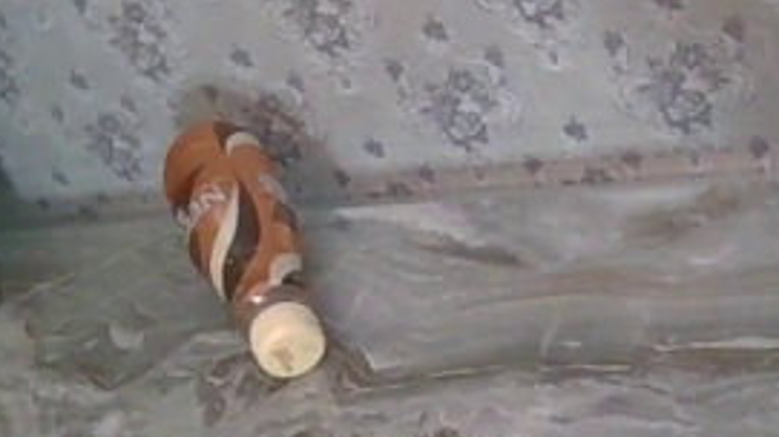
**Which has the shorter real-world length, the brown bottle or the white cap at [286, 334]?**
The white cap

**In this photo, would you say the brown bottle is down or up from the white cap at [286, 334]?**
Up

